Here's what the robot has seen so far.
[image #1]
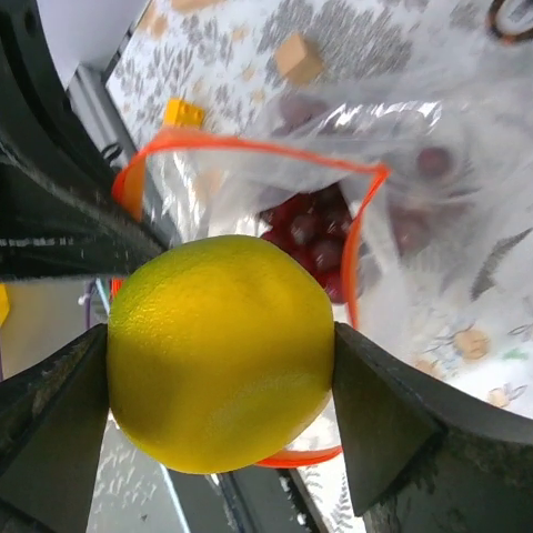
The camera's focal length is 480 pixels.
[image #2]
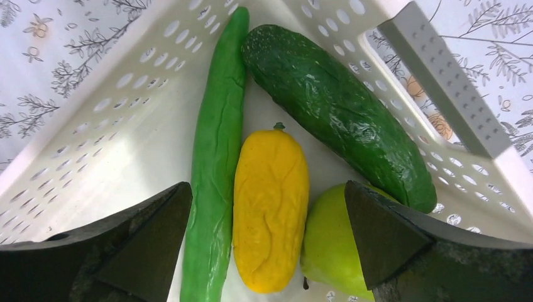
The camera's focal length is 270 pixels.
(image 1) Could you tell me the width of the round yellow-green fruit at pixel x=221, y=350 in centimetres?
~6.1 centimeters
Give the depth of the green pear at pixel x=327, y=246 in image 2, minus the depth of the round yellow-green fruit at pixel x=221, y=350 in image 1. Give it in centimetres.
4.4 centimeters
